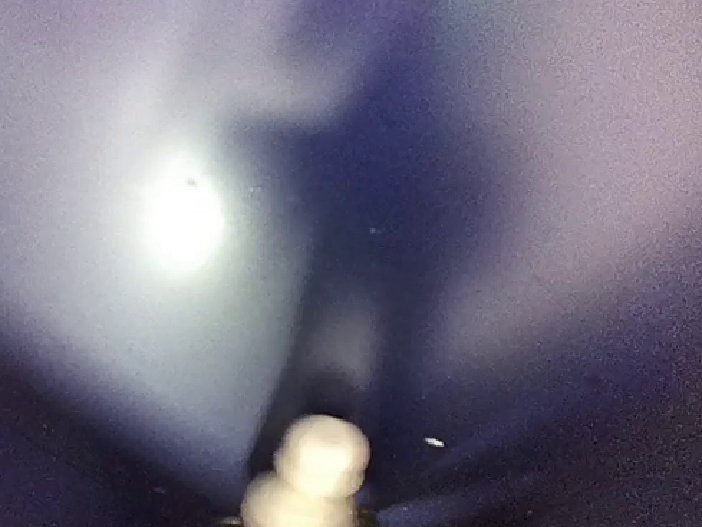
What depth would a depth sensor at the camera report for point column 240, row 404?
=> 3.2 inches
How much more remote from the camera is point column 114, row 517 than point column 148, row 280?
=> 0.8 inches
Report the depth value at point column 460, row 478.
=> 3.6 inches
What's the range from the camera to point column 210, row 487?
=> 3.7 inches
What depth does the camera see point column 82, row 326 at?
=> 3.0 inches
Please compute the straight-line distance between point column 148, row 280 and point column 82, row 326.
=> 0.7 inches
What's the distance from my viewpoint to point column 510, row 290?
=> 2.8 inches
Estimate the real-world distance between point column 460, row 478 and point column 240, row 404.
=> 1.8 inches
